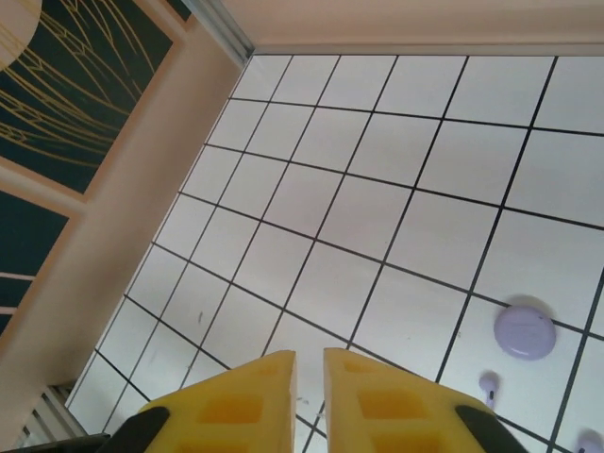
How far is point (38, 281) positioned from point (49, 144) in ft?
0.708

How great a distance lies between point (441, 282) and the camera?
1.317ft

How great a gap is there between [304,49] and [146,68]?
0.273 metres

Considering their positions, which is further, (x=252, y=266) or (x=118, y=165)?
(x=118, y=165)

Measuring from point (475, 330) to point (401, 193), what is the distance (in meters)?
0.179

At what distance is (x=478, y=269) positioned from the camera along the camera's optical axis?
38.9 cm

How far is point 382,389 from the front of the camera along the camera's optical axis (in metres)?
0.070

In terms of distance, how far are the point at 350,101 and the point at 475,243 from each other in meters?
0.283

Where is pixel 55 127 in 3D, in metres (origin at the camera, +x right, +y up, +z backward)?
(-0.368, 0.153, -0.551)

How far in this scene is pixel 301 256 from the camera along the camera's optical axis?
49.8 cm

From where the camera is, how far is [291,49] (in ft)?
2.188

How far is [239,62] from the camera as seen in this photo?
0.760 meters

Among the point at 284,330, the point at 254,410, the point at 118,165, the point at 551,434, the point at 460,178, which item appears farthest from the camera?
the point at 118,165

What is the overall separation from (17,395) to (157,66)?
23.59 inches

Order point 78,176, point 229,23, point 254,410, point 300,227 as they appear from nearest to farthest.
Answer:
point 254,410 → point 300,227 → point 78,176 → point 229,23

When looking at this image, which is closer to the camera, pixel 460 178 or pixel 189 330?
pixel 460 178

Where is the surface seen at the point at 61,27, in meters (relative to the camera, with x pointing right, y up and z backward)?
(-0.341, 0.288, -0.525)

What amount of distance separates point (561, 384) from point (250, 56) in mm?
729

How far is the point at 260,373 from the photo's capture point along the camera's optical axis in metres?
0.076

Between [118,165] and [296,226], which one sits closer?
[296,226]

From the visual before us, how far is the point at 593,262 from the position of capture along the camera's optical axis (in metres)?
0.344

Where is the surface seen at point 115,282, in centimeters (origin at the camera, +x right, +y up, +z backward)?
(-34.2, -9.6, -68.2)

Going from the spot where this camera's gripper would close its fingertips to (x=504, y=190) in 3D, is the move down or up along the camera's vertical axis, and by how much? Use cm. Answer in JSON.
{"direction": "up", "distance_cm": 7.8}

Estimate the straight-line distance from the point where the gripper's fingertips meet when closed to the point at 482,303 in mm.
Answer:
337

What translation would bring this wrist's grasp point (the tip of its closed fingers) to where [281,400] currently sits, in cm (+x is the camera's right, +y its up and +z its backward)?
(-0.6, 0.4, 2.8)

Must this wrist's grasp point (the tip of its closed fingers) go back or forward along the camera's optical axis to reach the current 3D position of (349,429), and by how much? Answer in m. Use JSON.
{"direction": "back", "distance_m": 0.036}

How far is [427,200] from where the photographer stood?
1.452ft
